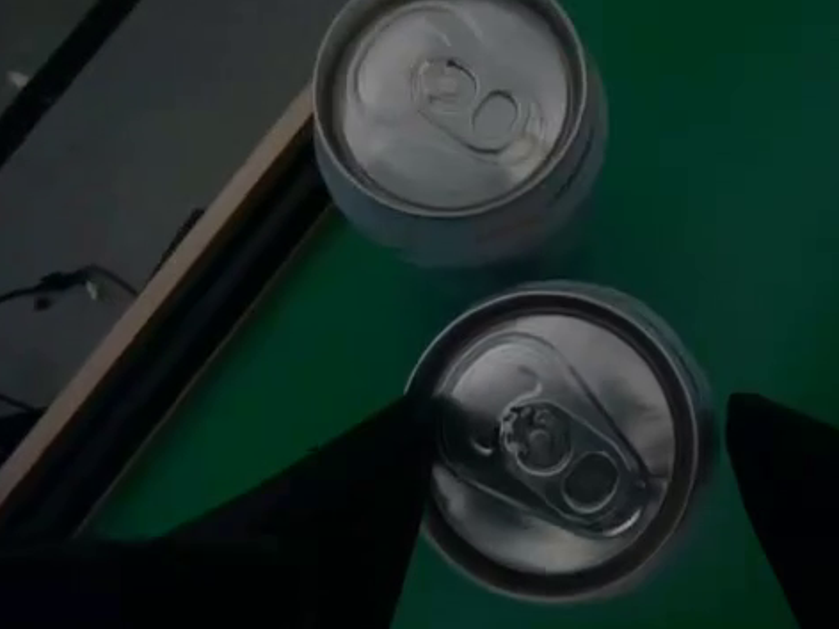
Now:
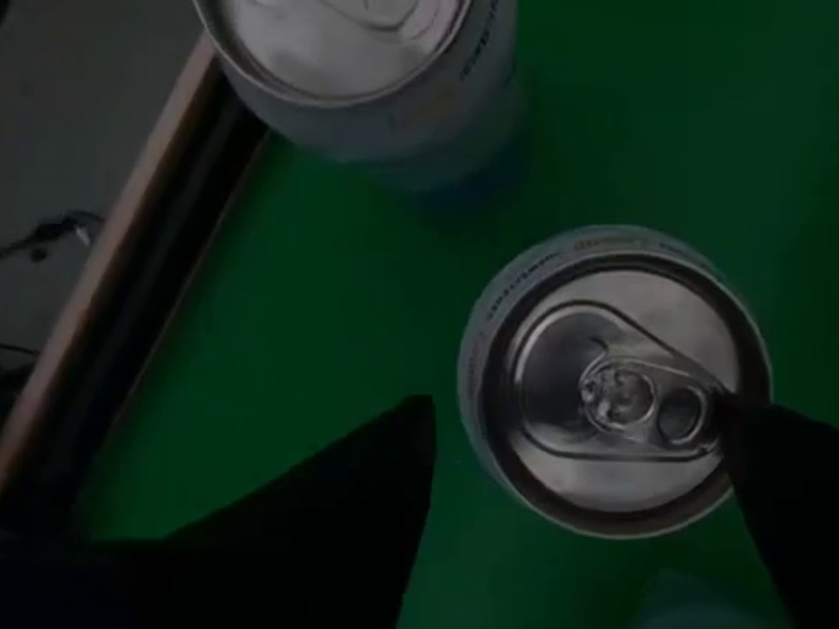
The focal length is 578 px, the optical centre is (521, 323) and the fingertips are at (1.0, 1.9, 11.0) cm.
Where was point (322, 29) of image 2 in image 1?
[424, 142]
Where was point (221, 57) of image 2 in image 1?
[323, 152]
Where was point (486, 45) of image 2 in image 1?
[575, 178]
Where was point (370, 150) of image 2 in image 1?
[446, 259]
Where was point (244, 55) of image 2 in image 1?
[346, 155]
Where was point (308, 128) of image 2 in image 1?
[391, 230]
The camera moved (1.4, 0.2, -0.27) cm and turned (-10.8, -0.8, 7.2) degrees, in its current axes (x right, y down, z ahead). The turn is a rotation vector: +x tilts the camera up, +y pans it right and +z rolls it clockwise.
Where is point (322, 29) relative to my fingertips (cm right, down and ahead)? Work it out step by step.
Match in image 1: (424, 142)
Lens distortion: small
With the camera's turn undone = (424, 142) rotated by (10.8, 0.8, -7.2) degrees = (394, 29)
Disparity in x = 394 - 322 = 72 px
Pixels from centre = 394 - 521 = -127 px
Depth = (focal length · move right - pixels from centre · move ahead) / disparity = (578 · 1.4 - (-127) · (-0.27)) / 72 = (809.2 - 34.29) / 72 = 774.91 / 72 = 10.8 cm
Right of the camera = (x - centre x) · depth / focal length = (322 - 521) · 10.8 / 578 = -3.7 cm
Down from the camera = (y - centre y) · depth / focal length = (29 - 323) · 10.8 / 578 = -5.5 cm
From the fingertips = (right, down, depth) - fingertips = (-3.7, -5.5, 10.8) - (1.0, 1.9, 11.0) = (-4.7, -7.4, -0.2) cm
If I closed now, would that point be between the fingertips? no
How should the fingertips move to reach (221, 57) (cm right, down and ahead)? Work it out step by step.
Match in image 1: (323, 152)
Lens distortion: small
With the camera's turn undone = (323, 152) rotated by (10.8, 0.8, -7.2) degrees = (289, 55)
Disparity in x = 289 - 221 = 68 px
Pixels from centre = 289 - 521 = -232 px
Depth = (focal length · move right - pixels from centre · move ahead) / disparity = (578 · 1.4 - (-232) · (-0.27)) / 68 = (809.2 - 62.64) / 68 = 746.56 / 68 = 11.0 cm
Right of the camera = (x - centre x) · depth / focal length = (221 - 521) · 11.0 / 578 = -5.7 cm
Down from the camera = (y - centre y) · depth / focal length = (57 - 323) · 11.0 / 578 = -5.1 cm
From the fingertips = (right, down, depth) - fingertips = (-5.7, -5.1, 11.0) - (1.0, 1.9, 11.0) = (-6.7, -7.0, 0.0) cm
If I closed now, would that point be between the fingertips? no
